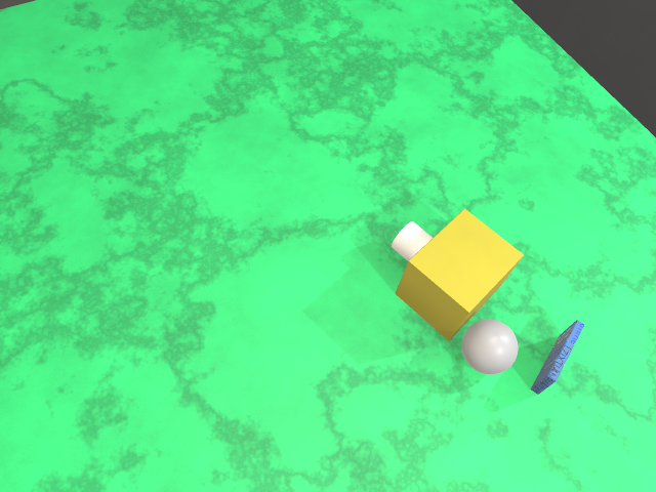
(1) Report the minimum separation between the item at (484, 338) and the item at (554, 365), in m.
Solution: Around 0.024m.
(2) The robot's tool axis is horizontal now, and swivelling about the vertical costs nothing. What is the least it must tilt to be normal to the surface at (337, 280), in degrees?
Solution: Around 90 deg.
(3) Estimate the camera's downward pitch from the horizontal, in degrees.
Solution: Around 59 deg.
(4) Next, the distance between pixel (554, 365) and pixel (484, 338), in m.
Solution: Around 0.056m.
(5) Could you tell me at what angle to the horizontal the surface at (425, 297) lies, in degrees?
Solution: Around 90 deg.
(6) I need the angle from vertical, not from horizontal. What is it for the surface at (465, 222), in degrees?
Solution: Around 90 deg.
